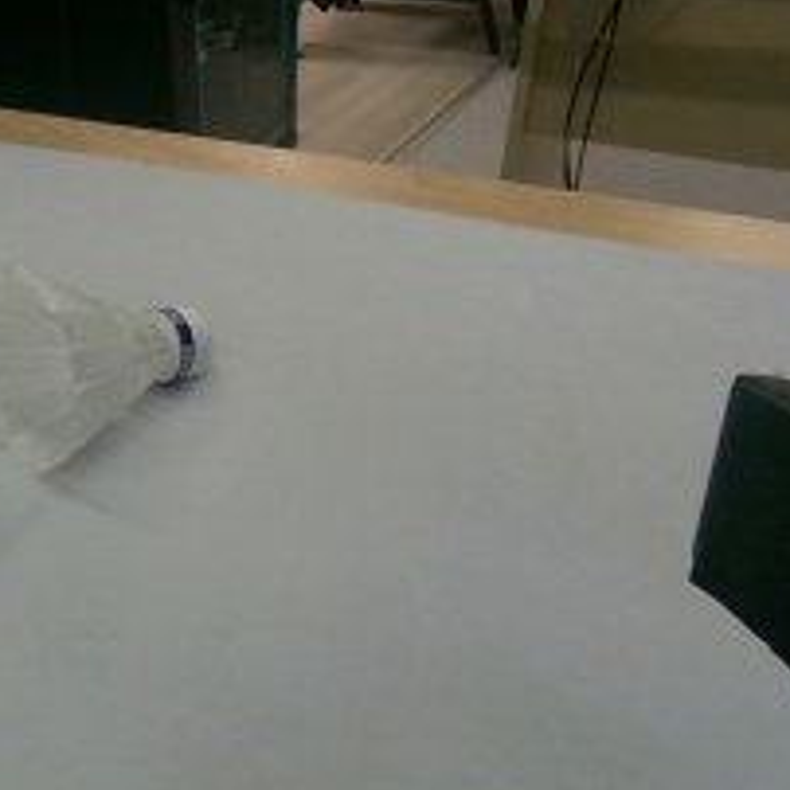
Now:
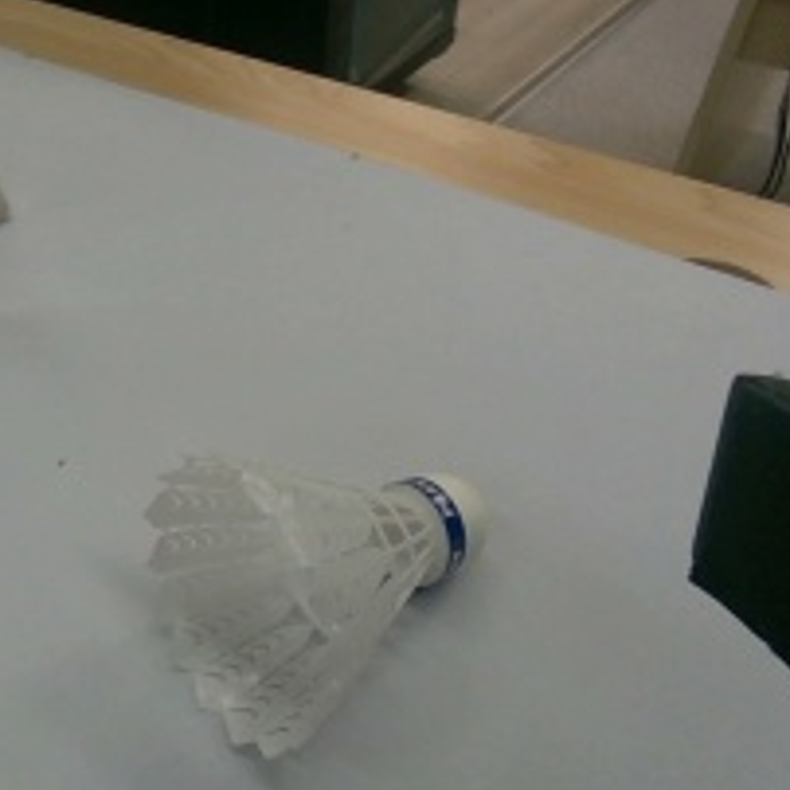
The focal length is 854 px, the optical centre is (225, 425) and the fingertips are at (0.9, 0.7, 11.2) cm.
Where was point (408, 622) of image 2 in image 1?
[159, 404]
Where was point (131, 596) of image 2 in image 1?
out of view
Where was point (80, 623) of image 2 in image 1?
out of view
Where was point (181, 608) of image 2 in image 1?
[5, 415]
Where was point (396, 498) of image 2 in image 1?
[148, 319]
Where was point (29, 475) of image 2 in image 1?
out of view
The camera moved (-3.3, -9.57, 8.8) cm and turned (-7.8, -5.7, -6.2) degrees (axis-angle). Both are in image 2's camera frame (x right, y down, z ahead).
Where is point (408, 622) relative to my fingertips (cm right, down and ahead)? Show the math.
Match in image 1: (159, 404)
Lens distortion: small
With the camera's turn undone = (159, 404) rotated by (7.8, 5.7, 6.2) degrees = (253, 284)
Shift in y = 284 − 622 = -338 px
Pixels from centre = 284 − 425 = -141 px
Depth = (focal length × move down − pixels from centre × move ahead) ÷ shift = (854 × (-9.57) − (-141) × 8.8) ÷ (-338) = (-8172.78 − (-1240.8)) ÷ (-338) = -6931.98 ÷ (-338) = 20.5 cm
Right of the camera = (x − centre x) × depth ÷ focal length = (408 − 225) × 20.5 ÷ 854 = 4.4 cm
Down from the camera = (y − centre y) × depth ÷ focal length = (622 − 425) × 20.5 ÷ 854 = 4.7 cm
Offset = (right, down, depth) − fingertips = (4.4, 4.7, 20.5) − (0.9, 0.7, 11.2) = (3.5, 4.0, 9.3) cm
Would closing now pinch that exact spot? no
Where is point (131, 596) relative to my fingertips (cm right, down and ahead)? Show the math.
Match in image 1: out of view, so can't triangulate
Estimated depth ≈ 21.5 cm
Right of the camera = (x − centre x) × depth ÷ focal length = (131 − 225) × 21.5 ÷ 854 = -2.4 cm
Down from the camera = (y − centre y) × depth ÷ focal length = (596 − 425) × 21.5 ÷ 854 = 4.3 cm
Offset = (right, down, depth) − fingertips = (-2.4, 4.3, 21.5) − (0.9, 0.7, 11.2) = (-3.3, 3.6, 10.3) cm
Would closing now pinch that exact spot? no
